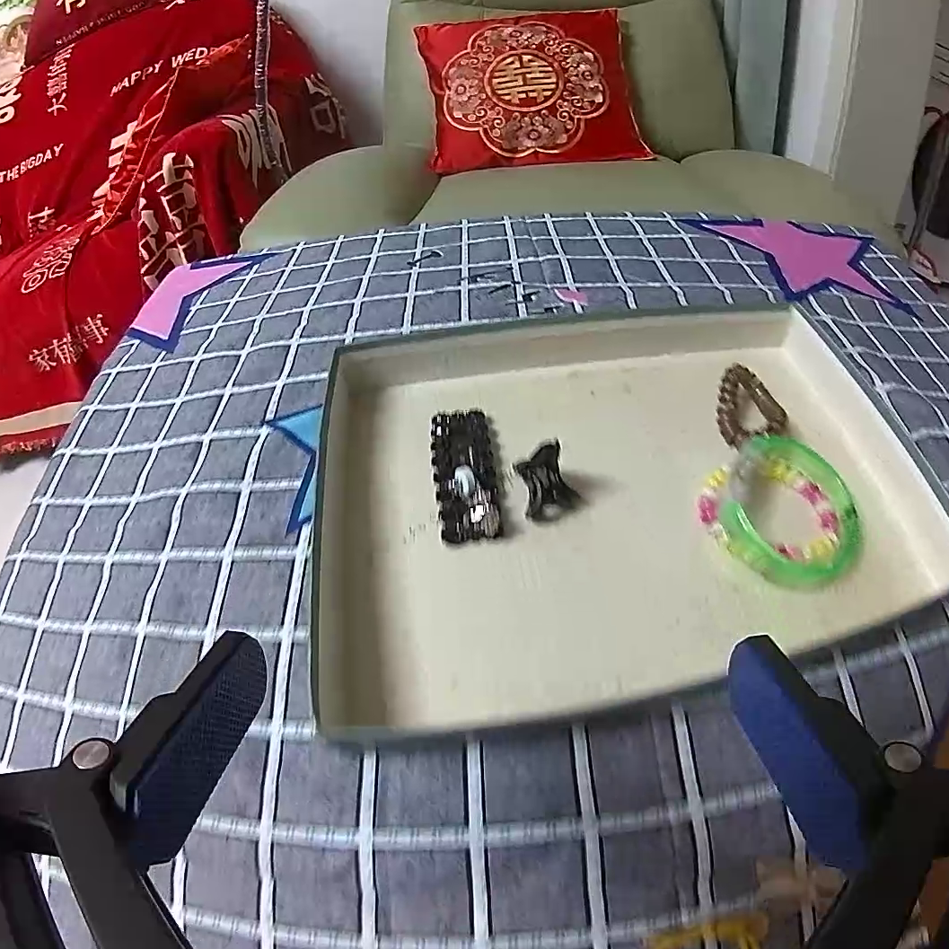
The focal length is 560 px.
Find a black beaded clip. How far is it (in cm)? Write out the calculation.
Pixel: (468, 477)
Endpoints: (433, 480), (496, 472)
Apparent size = √((496 − 433)² + (480 − 472)²) = 64 px
Actual size ≈ 2.9 cm
Depth = focal length × actual size / apparent size = 560 × 2.9 / 64 = 25.4 cm
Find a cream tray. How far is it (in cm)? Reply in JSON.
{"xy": [578, 654], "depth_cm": 20.5}
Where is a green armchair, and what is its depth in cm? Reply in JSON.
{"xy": [680, 65], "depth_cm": 88.9}
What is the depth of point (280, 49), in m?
1.041
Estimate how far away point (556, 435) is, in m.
0.280
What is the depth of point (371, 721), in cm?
19.1
